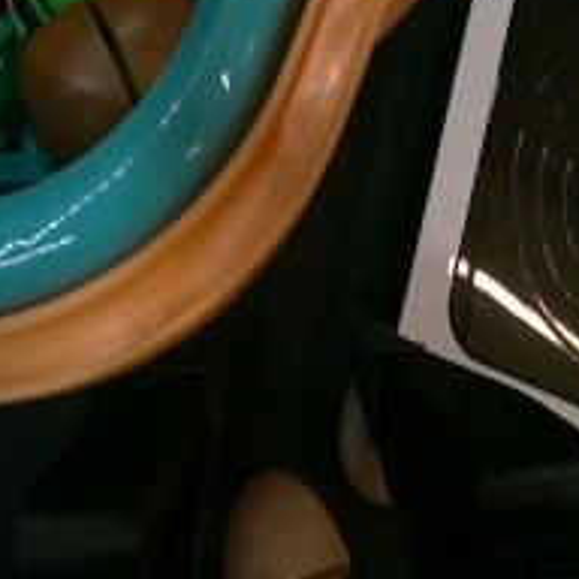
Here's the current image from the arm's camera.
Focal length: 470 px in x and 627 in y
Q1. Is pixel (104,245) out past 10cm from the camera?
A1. nope

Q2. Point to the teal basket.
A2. (140,185)

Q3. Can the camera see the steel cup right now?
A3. nope

